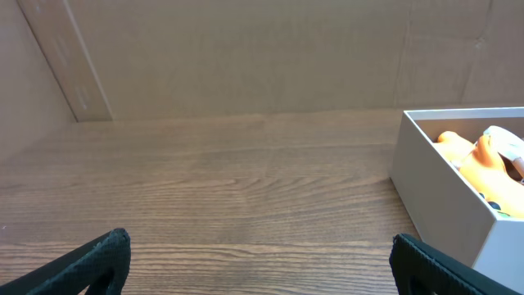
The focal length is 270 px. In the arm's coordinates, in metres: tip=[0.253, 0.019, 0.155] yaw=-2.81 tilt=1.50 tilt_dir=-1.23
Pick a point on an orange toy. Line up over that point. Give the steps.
Orange toy: pixel (476, 159)
Where the gripper would land: below the picture
Error right in the picture ≈ 0.224 m
Error up in the picture ≈ 0.176 m
Picture right, in the arm's axes = (cos(yaw), sin(yaw)) = (cos(-2.81), sin(-2.81)) = (-0.946, -0.326)
Picture up, in the arm's axes = (-sin(yaw), cos(yaw)) = (0.326, -0.946)
Move = error right · picture right + error up · picture up = 0.224 · (-0.946, -0.326) + 0.176 · (0.326, -0.946) = (-0.155, -0.240) m
Target = tip + move = (0.253, 0.019) + (-0.155, -0.240) = (0.098, -0.221) m
Distance to move = √((-0.155)² + (-0.240)²) = 0.286 m
Lined up before the move (within 0.02 m)? 0.286 ≥ 0.02, so no
